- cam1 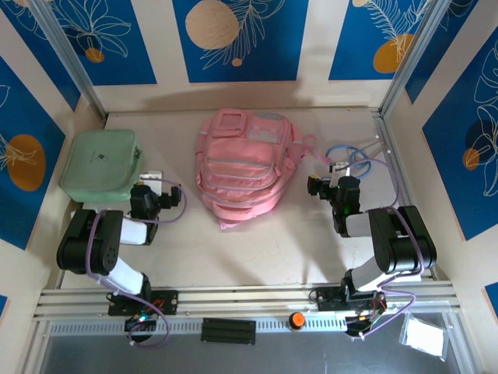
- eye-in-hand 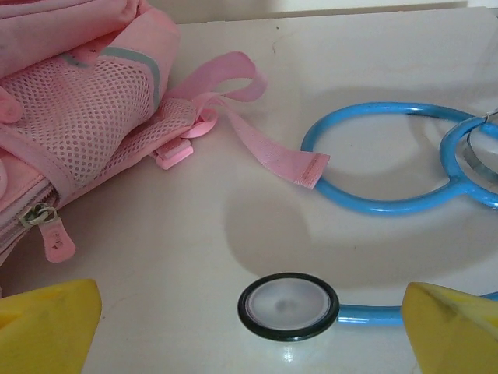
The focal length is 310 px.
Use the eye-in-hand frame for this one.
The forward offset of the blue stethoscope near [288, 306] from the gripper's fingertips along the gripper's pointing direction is 0.03 m.
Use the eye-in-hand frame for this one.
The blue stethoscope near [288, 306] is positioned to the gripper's right.
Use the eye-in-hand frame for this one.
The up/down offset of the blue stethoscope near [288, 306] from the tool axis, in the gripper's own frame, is 0.04 m down.
